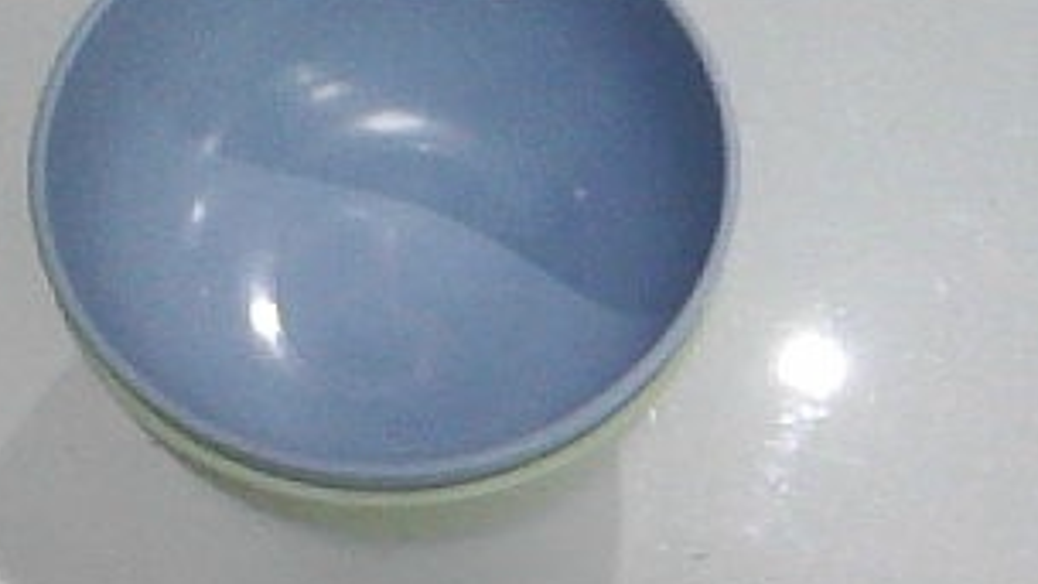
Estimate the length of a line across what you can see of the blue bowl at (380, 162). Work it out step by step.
Physical size ≈ 13.1 cm
Edge pixels: (32, 182), (728, 182)
Size in pixels = 728 - 32 = 696 px
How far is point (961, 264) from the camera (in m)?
0.401
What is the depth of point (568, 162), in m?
0.370
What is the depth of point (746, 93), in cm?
42.3
